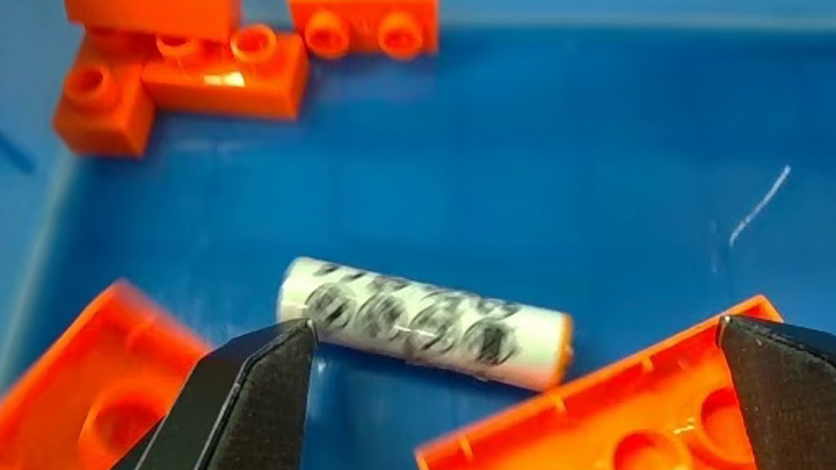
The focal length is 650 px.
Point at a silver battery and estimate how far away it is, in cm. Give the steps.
Location: (422, 325)
Opposite edges: (279, 293), (568, 356)
Size in pixels = √((568 - 279)² + (356 - 293)²) = 296 px
Actual size ≈ 5.0 cm
Depth = focal length × actual size / size in pixels = 650 × 5.0 / 296 = 11.0 cm
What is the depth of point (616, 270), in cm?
12.3
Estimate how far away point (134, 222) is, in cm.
12.9
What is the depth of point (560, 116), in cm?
14.0
